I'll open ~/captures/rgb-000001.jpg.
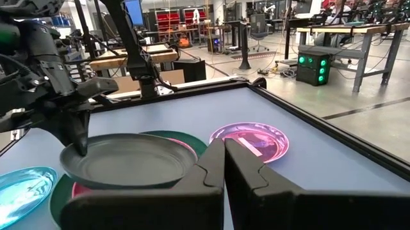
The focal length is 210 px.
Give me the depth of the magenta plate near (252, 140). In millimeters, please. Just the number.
454

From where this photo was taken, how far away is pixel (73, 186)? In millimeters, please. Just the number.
342

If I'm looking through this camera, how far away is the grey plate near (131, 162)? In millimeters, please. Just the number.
310

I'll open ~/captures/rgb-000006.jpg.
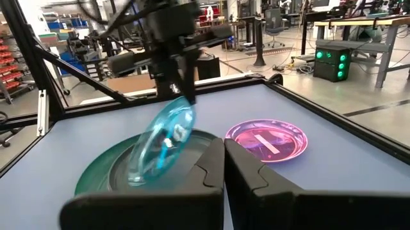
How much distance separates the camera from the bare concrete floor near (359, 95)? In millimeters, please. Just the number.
2544

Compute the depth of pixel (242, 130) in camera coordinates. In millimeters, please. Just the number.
485

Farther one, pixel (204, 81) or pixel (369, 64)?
pixel (369, 64)

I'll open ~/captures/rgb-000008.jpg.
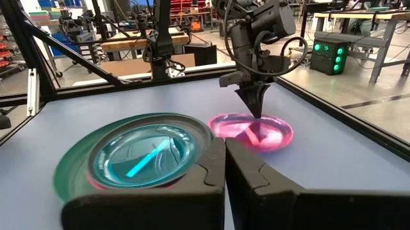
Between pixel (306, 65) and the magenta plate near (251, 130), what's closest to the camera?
magenta plate near (251, 130)

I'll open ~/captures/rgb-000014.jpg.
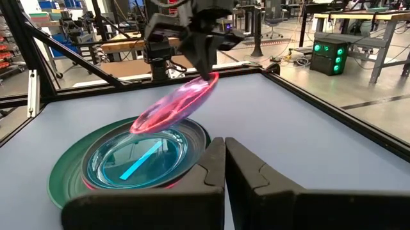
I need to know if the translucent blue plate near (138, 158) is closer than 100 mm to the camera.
No

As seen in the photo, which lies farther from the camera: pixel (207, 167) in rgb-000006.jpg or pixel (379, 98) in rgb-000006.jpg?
pixel (379, 98) in rgb-000006.jpg

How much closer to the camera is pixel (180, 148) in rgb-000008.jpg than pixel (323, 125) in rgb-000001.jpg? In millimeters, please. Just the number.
134

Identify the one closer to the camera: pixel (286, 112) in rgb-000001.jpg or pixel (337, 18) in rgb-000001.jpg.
pixel (286, 112) in rgb-000001.jpg

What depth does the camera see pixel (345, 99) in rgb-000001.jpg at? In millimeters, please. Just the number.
2618

